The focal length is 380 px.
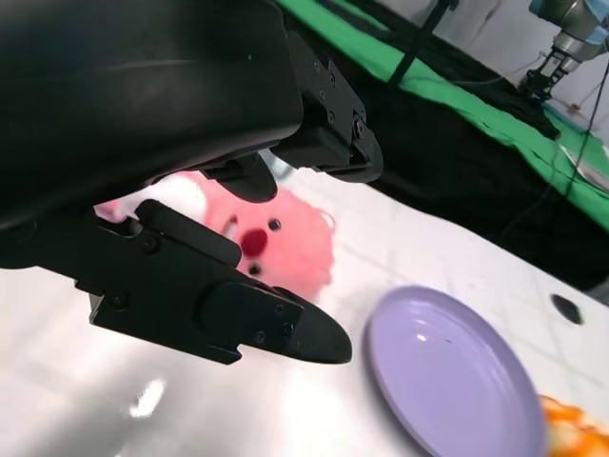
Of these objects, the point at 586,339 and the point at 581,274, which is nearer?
the point at 586,339

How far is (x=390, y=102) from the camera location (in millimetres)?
800

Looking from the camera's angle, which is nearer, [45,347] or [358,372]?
[45,347]

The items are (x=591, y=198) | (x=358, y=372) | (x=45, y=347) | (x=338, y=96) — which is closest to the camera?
(x=338, y=96)

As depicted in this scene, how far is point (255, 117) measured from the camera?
0.258 feet

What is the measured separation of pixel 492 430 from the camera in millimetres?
360

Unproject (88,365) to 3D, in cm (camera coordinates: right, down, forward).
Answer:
(-14.9, 9.2, 25.1)

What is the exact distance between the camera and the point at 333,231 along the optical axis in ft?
1.586

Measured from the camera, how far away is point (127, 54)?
0.193 feet

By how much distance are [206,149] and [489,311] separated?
0.524 meters

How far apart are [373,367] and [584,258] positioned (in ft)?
2.480

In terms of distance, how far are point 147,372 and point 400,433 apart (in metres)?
0.214

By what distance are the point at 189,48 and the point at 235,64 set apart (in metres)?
0.010

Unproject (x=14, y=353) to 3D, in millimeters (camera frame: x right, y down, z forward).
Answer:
(-187, 79, 236)

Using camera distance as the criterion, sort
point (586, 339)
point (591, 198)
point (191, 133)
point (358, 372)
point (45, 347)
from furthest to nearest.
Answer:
point (591, 198), point (586, 339), point (358, 372), point (45, 347), point (191, 133)

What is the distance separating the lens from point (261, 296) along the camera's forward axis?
102 mm

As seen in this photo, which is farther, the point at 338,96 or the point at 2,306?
the point at 2,306

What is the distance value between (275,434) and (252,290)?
8.75 inches

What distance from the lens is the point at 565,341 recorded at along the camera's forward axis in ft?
1.757

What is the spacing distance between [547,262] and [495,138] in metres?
0.321

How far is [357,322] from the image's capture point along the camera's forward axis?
0.392 metres

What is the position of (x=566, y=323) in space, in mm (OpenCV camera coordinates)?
(395, 146, 574)

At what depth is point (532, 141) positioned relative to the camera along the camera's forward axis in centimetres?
87.9
